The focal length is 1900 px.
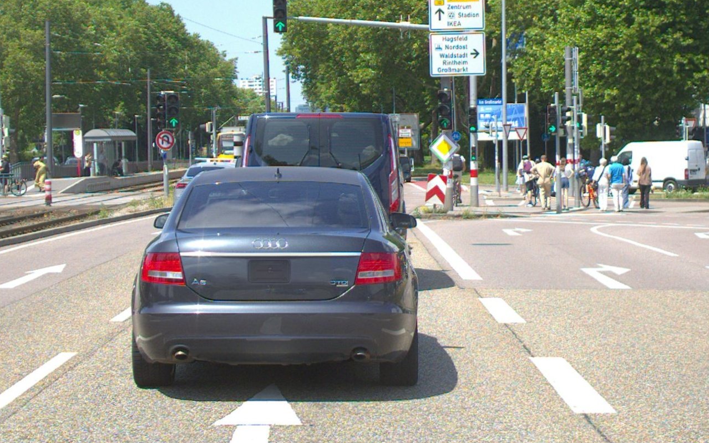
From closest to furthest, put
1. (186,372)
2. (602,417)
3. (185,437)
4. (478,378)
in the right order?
(185,437)
(602,417)
(186,372)
(478,378)

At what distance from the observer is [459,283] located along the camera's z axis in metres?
22.7

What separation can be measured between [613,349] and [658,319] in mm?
2839

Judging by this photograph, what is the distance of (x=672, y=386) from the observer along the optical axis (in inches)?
497

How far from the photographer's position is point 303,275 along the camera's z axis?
11.5 meters

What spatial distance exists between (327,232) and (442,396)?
4.27 ft

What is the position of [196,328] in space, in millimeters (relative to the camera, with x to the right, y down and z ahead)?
(-954, 640, 11473)

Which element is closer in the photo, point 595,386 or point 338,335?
point 338,335

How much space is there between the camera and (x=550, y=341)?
51.2 ft

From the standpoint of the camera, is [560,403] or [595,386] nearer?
[560,403]

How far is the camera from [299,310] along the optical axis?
11.4 meters

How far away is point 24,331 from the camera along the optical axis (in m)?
16.5

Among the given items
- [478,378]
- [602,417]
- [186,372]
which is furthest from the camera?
[478,378]

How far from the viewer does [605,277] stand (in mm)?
23812

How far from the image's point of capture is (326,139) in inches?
824

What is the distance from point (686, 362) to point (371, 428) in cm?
413

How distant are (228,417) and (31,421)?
1.13 metres

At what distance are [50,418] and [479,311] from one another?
7.99 meters

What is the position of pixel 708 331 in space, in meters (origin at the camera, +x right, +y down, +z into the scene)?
(3.08, 0.96, 16.55)

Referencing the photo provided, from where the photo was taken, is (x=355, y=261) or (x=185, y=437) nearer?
(x=185, y=437)

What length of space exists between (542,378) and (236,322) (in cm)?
255

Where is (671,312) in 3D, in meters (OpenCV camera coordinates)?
(3.07, 0.88, 18.43)

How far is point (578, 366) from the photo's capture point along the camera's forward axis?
13.7 metres
